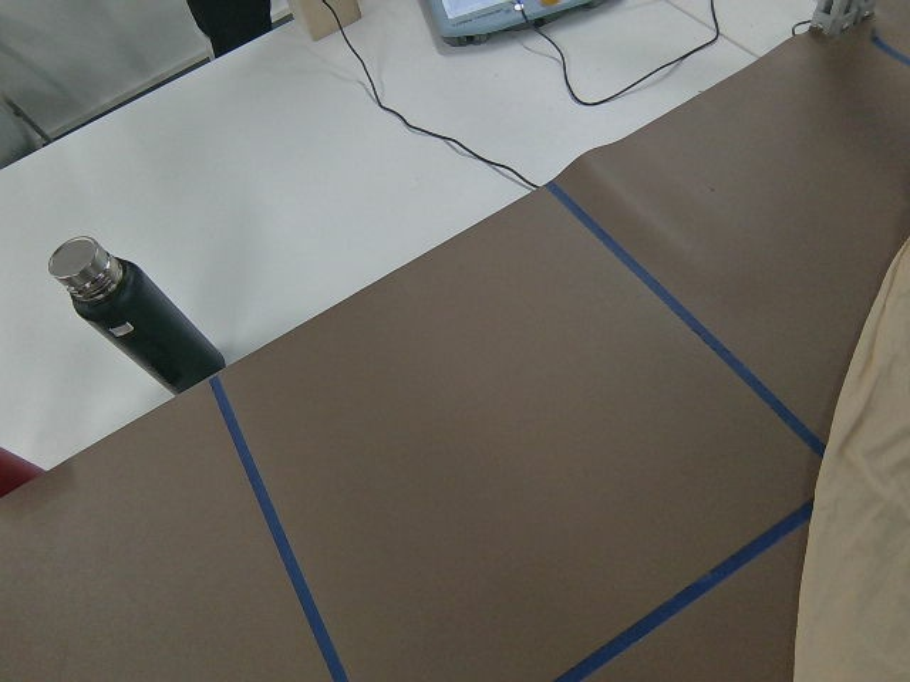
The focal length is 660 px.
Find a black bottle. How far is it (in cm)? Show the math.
Pixel: (115, 297)
Edges: (109, 339), (158, 290)
Apparent span = √((158 - 109)² + (339 - 290)²) = 69 px
Actual span ≈ 6.5 cm
Depth = focal length × actual span / apparent span = 660 × 6.5 / 69 = 62.2 cm
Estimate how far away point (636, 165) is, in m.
0.696
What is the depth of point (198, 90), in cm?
108.5
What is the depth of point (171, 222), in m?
0.932
